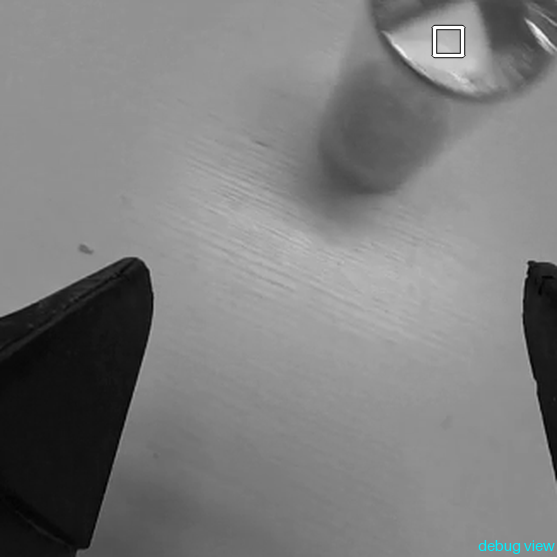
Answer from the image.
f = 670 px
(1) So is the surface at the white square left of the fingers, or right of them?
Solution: Right.
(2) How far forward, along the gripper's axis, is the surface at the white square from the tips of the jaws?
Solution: 9.3 centimeters.
